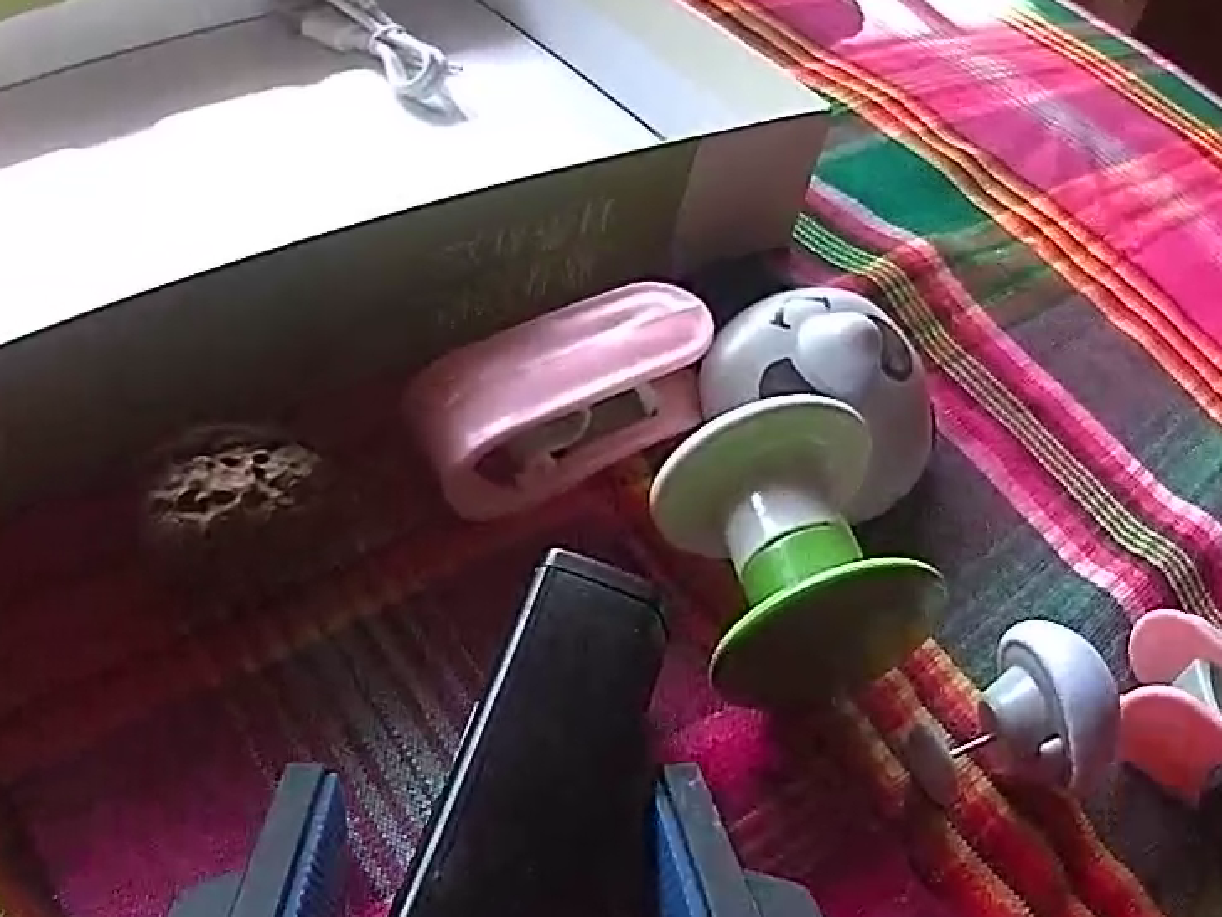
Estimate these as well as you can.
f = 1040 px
To reach the long black case near (537, 820), which vertical direction in the picture must the pink holder near (565, 398) travel?
1: up
2: down
Answer: 2
Work out the camera-relative left/right, up/down and forward/back move that takes the open green box near (88, 398) to the spot where the long black case near (537, 820) is.
1: left by 6.2 centimetres, then up by 5.0 centimetres, then back by 3.1 centimetres
2: right by 6.2 centimetres, then up by 5.0 centimetres, then back by 3.1 centimetres
3: left by 6.2 centimetres, then down by 5.0 centimetres, then back by 3.1 centimetres
4: right by 6.2 centimetres, then down by 5.0 centimetres, then back by 3.1 centimetres
Answer: 4
Is the dark pitted ball to the left or right of the long black case near (537, 820) in the image?
1: left
2: right
Answer: 1
